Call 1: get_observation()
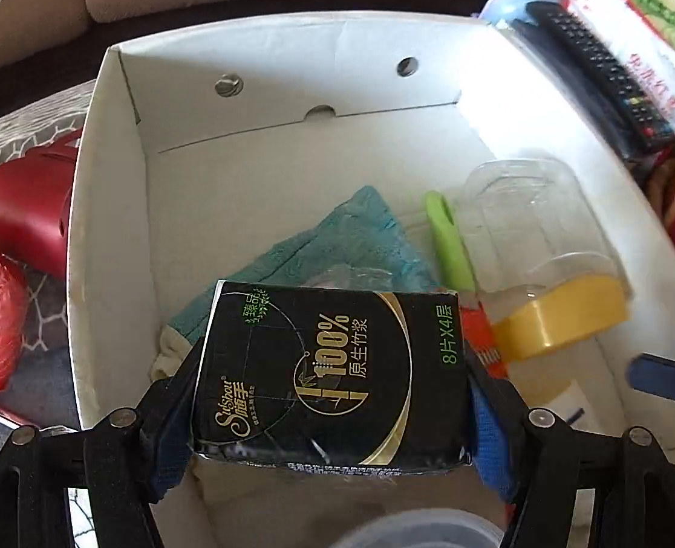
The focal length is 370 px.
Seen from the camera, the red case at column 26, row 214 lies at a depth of 16.0 cm.
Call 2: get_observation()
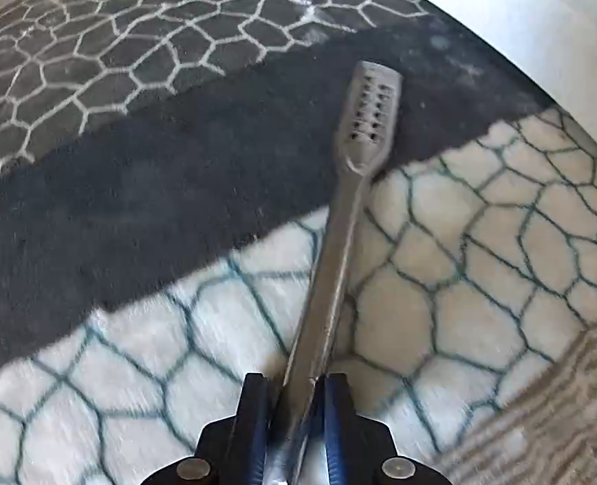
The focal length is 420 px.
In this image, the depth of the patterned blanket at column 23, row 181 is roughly 16.2 cm.
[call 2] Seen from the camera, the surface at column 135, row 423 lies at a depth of 11.4 cm.
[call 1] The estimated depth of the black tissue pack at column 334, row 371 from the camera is 9.1 cm.
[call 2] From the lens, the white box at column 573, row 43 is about 15.2 cm away.
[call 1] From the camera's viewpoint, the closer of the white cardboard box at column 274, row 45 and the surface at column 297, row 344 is the surface at column 297, row 344.
